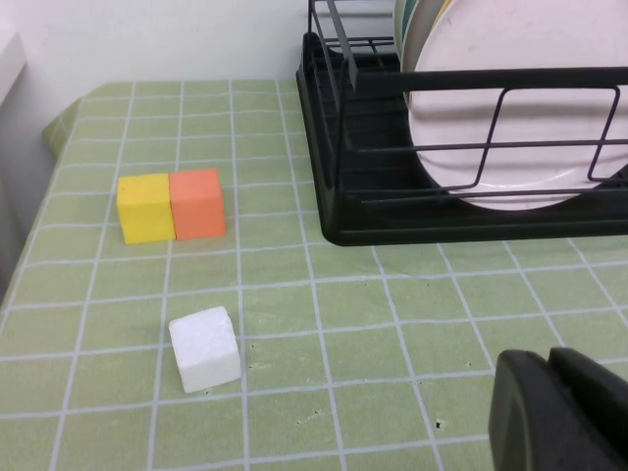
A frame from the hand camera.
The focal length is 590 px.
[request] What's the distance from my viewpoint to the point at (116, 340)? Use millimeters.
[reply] Around 375 millimetres.
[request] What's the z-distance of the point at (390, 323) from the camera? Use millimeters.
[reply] Around 389 millimetres.
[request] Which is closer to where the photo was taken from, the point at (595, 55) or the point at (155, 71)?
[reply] The point at (595, 55).
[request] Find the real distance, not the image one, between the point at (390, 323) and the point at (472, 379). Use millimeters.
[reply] Around 63 millimetres.
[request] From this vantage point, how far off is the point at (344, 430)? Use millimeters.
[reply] Around 328 millimetres.
